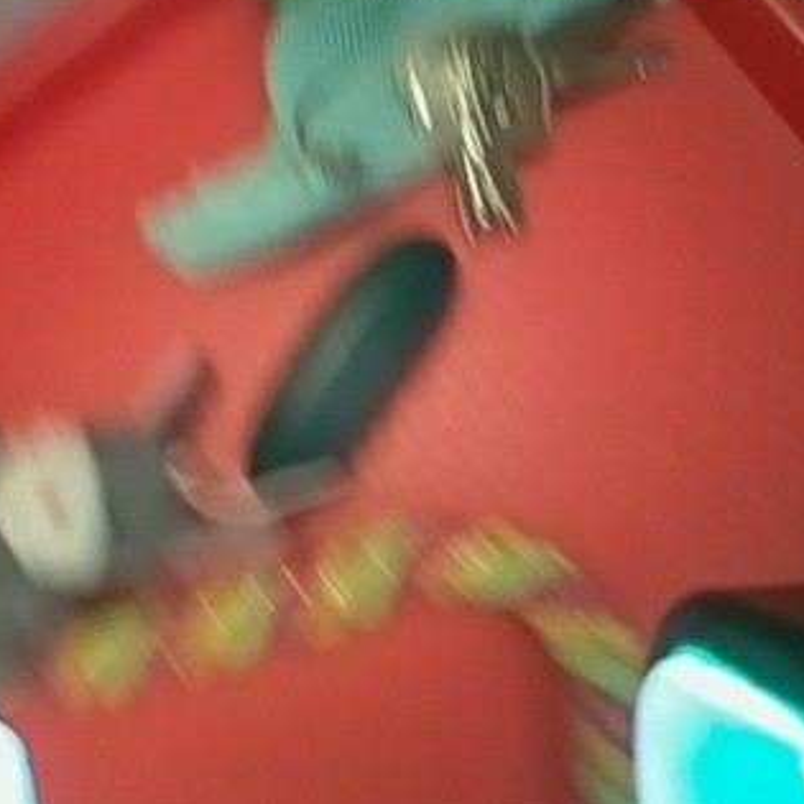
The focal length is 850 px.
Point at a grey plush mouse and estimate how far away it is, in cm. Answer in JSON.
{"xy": [62, 514], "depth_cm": 19.9}
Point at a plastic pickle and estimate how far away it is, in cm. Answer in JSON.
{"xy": [353, 353], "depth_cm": 20.6}
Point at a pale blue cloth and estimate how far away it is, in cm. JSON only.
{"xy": [445, 29], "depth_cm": 20.8}
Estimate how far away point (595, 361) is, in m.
0.21
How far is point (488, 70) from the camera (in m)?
0.21
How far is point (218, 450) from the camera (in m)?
0.22
